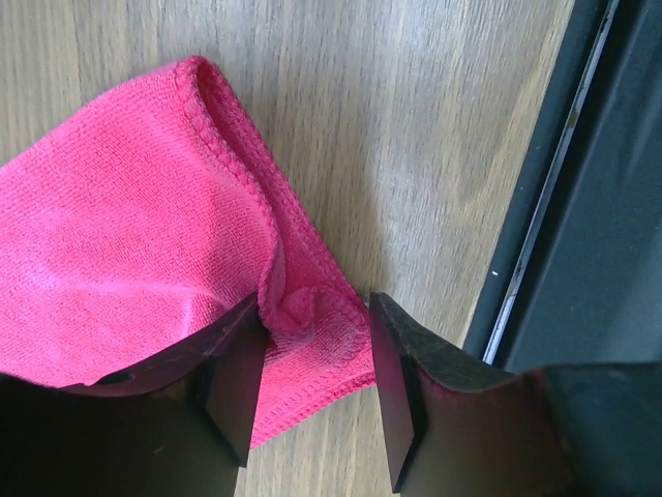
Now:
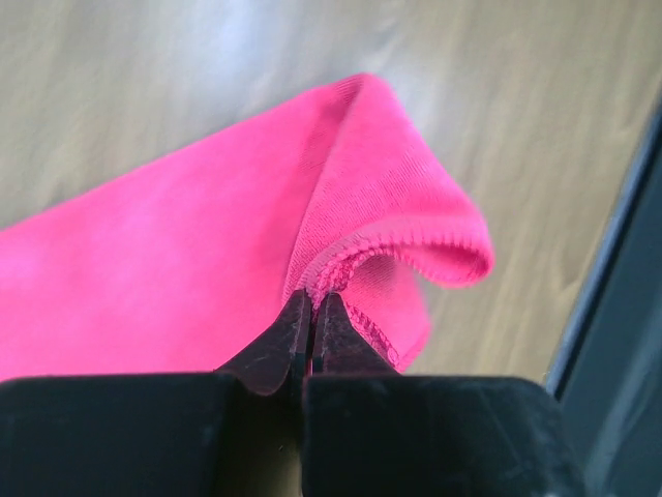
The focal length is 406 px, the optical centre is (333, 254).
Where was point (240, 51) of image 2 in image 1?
out of view
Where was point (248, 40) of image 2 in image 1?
out of view
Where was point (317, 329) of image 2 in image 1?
on the gripper
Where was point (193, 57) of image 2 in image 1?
out of view
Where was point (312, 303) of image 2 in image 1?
on the gripper
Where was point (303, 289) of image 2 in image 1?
moved
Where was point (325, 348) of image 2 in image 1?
on the gripper
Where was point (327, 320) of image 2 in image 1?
on the gripper
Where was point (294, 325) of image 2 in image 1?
on the gripper
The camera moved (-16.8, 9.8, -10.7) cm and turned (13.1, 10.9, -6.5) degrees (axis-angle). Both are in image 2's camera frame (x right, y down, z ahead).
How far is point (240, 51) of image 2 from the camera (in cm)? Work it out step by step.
Match in image 1: out of view, so can't triangulate
Depth by eye: about 20.1 cm
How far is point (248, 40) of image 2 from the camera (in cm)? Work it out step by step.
Match in image 1: out of view, so can't triangulate
Depth by eye: about 20.1 cm
